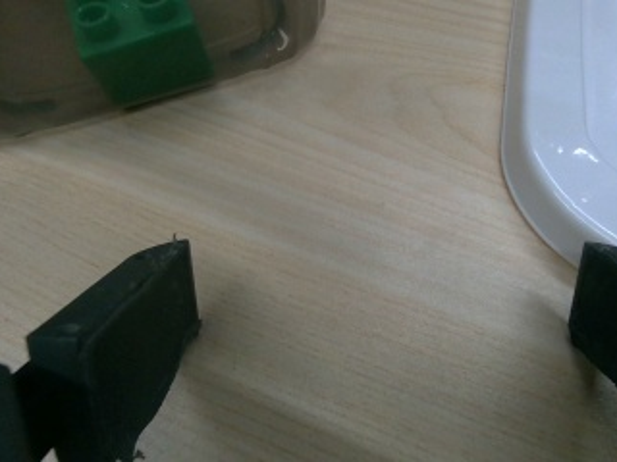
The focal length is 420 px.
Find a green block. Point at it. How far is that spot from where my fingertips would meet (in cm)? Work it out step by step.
Where the fingertips would meet: at (377, 255), depth ≈ 11.2 cm
Green block: at (141, 52), depth ≈ 11.5 cm
Ahead = object depth - fingertip depth = 11.5 - 11.2 = 0.3 cm
Right of the fingertips ≈ -6.5 cm
Down from the fingertips ≈ -5.6 cm
Total distance = sqrt(ahead^2 + right^2 + down^2) = sqrt(0.3^2 + (-6.5)^2 + (-5.6)^2) = 8.6 cm
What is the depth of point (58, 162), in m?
0.121
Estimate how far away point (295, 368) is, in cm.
9.4
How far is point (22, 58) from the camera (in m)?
0.138
